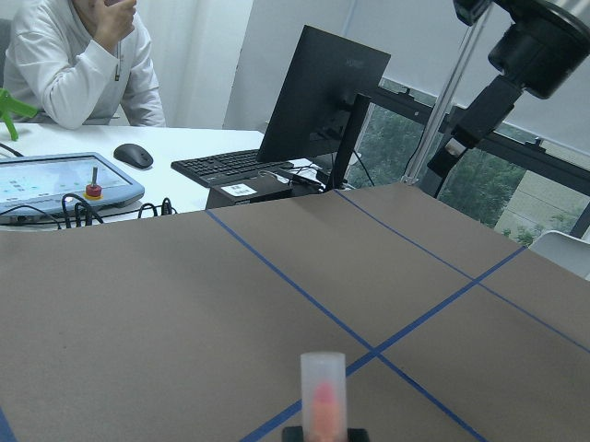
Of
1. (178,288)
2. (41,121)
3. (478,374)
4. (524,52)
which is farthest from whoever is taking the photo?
(41,121)

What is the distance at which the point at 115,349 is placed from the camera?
451mm

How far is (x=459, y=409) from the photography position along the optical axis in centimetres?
53.0

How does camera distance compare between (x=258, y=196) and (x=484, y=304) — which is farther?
(x=258, y=196)

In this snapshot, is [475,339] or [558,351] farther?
[558,351]

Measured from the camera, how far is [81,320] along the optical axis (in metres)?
0.470

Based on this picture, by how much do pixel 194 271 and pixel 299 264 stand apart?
0.186 m

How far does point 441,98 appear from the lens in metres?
1.267

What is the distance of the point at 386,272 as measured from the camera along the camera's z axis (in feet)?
2.611

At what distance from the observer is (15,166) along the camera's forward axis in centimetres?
87.2

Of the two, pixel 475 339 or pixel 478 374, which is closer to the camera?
pixel 478 374

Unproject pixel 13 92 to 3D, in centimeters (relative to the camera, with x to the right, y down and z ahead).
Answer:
(-77.7, -36.0, 117.5)

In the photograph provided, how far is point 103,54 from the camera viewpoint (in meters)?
1.106

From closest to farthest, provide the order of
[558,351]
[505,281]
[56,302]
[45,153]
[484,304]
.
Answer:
[56,302], [558,351], [484,304], [505,281], [45,153]

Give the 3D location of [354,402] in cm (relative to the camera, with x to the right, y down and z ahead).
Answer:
(6.8, 20.6, 48.8)

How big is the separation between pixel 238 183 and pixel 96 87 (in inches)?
18.87

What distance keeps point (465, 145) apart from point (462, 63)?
92.8 centimetres

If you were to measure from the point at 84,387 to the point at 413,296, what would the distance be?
20.99 inches

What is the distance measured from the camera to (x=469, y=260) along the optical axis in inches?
38.16

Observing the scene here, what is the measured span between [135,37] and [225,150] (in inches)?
17.14

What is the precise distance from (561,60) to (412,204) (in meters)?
0.820

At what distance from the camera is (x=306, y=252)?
2.515ft

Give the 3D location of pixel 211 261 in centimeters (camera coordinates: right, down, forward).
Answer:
(-12.7, 5.8, 65.2)
